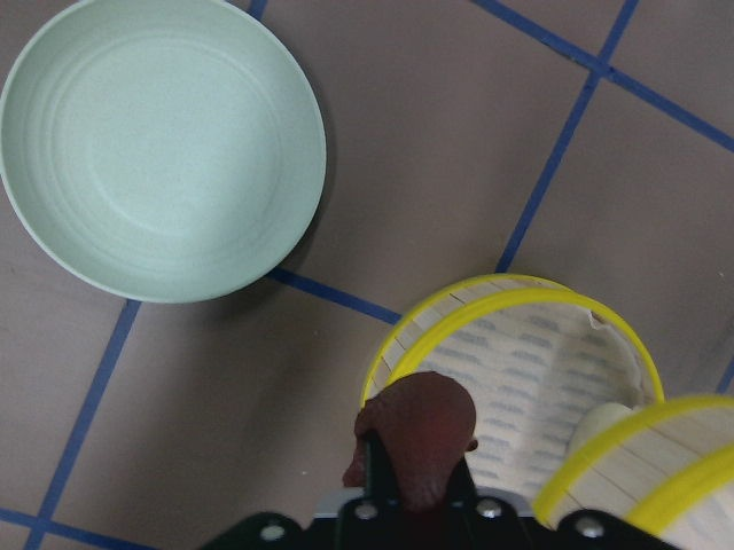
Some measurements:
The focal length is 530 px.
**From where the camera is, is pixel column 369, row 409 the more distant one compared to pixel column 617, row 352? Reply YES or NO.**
NO

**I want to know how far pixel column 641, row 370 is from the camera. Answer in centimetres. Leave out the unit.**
39.5

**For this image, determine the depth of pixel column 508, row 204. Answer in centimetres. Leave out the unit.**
40.9

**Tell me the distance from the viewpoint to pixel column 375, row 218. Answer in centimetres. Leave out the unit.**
39.2

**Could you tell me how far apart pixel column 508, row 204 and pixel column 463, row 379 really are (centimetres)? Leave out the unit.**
13.8

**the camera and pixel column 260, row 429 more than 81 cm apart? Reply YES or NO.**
NO

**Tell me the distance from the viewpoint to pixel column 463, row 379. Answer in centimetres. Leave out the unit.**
38.4

